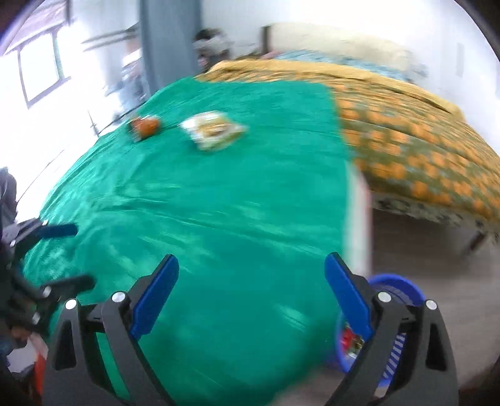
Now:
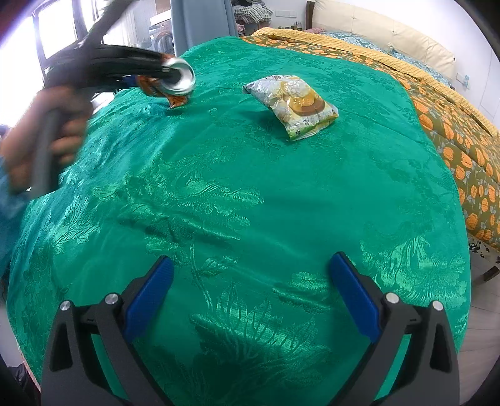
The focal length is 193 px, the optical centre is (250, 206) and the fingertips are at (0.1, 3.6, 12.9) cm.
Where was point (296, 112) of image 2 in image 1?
[208, 136]
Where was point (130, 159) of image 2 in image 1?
[115, 178]
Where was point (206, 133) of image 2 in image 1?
[159, 158]
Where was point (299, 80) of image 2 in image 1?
[216, 113]
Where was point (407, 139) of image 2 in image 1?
[313, 133]
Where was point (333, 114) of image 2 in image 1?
[237, 131]
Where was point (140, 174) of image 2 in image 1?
[121, 185]
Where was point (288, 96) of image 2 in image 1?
[204, 126]
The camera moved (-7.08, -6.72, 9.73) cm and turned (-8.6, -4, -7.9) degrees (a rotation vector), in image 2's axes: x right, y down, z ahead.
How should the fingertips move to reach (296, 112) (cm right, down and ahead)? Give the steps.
In image 1: (208, 136)
Lens distortion: too large to triangulate
Depth by eye ≈ 16.1 cm
Right of the camera ≈ 4.3 cm
Down from the camera ≈ -8.7 cm
Offset = (right, down, depth) − fingertips = (4.3, -8.7, 16.1) − (0.1, 3.6, 12.9) = (4.2, -12.3, 3.2) cm
Is that point where the fingertips would close? no
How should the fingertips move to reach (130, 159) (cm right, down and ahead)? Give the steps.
In image 1: (115, 178)
Lens distortion: too large to triangulate
Depth by eye ≈ 17.2 cm
Right of the camera ≈ -12.8 cm
Down from the camera ≈ -5.0 cm
Offset = (right, down, depth) − fingertips = (-12.8, -5.0, 17.2) − (0.1, 3.6, 12.9) = (-12.9, -8.6, 4.3) cm
Is that point where the fingertips would close? no
